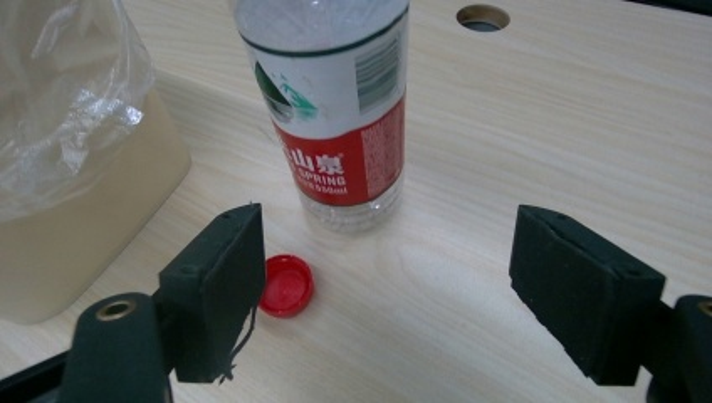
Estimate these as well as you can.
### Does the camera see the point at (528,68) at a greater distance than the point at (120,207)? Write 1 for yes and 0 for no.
1

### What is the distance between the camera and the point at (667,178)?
About 23.0 cm from the camera.

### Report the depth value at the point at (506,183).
Roughly 23.4 cm.

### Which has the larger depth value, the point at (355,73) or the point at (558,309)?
The point at (355,73) is more distant.

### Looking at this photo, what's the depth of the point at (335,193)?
That's 17.9 cm.

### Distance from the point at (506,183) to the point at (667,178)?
Somewhere around 10.2 cm.

